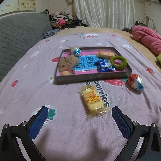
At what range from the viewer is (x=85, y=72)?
30.6cm

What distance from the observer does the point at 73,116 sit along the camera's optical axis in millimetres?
182

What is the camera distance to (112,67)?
11.35 inches

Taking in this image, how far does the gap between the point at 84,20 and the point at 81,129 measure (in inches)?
101.25

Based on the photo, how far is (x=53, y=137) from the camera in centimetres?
14.1

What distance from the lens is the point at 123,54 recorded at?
1.296ft

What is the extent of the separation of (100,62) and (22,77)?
376 mm

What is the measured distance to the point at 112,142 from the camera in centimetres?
11.9

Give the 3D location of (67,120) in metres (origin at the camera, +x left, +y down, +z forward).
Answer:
(0.033, 0.103, 0.174)

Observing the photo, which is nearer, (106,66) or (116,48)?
(106,66)

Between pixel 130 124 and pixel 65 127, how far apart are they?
153 mm

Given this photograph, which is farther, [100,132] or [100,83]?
[100,83]

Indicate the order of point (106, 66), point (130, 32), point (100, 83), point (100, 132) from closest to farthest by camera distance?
1. point (100, 132)
2. point (100, 83)
3. point (106, 66)
4. point (130, 32)

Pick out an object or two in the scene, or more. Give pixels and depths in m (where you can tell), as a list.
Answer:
- green ring (118, 62)
- blue wrapped snack (104, 65): 0.288 m
- yellow wrapped cake (92, 98): 0.190 m
- brown plush (68, 62): 0.311 m
- small ball (75, 51): 0.361 m
- bread roll (105, 54): 0.351 m

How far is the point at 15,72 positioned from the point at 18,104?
0.271 metres

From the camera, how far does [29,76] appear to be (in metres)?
0.312

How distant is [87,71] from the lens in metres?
0.308

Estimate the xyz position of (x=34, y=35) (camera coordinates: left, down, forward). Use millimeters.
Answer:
(620, -630, 766)
